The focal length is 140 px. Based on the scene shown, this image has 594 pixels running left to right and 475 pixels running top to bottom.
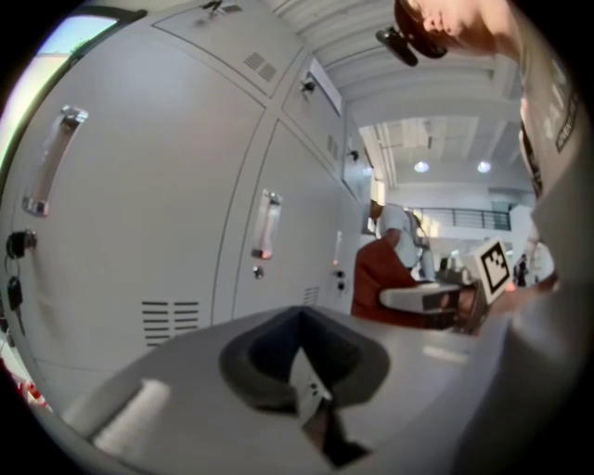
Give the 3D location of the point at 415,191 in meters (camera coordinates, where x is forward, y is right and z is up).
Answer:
(4.830, 5.029, 2.014)

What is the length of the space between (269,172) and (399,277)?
9.58 inches

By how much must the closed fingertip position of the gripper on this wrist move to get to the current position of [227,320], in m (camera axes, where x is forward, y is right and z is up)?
(0.063, -0.109, -0.065)

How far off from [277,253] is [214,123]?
22.0cm

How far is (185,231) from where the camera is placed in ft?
0.428

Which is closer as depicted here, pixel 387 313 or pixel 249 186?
pixel 387 313

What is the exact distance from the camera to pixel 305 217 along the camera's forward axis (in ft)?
0.983

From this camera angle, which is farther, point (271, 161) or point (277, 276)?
point (277, 276)

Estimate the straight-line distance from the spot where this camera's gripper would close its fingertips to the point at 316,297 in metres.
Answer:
0.275

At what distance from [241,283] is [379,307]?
18.6cm

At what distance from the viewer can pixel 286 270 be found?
263 mm

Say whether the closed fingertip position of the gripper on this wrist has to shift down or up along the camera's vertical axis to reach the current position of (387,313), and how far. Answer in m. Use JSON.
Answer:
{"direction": "down", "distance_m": 0.034}

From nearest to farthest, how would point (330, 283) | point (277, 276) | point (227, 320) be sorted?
point (227, 320), point (277, 276), point (330, 283)

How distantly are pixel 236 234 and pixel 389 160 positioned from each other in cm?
623.9

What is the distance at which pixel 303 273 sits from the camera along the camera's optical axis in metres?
0.308

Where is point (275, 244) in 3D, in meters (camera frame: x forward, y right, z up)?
(0.237, -0.040, -0.011)

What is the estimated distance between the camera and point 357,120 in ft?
4.001

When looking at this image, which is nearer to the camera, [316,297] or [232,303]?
[232,303]

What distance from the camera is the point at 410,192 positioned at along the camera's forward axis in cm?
495.5

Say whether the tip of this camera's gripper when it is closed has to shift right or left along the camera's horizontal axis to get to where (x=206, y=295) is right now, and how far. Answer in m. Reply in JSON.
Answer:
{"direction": "left", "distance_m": 0.123}

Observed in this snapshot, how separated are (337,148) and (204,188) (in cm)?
43.5

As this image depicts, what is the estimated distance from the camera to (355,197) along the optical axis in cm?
55.7

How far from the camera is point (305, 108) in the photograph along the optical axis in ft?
0.899

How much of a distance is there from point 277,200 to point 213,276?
0.153 metres

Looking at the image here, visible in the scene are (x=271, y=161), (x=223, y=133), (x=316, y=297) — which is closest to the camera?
(x=223, y=133)

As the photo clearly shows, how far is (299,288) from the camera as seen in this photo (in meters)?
0.299

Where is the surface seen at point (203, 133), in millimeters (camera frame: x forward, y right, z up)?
(129, -116, 130)
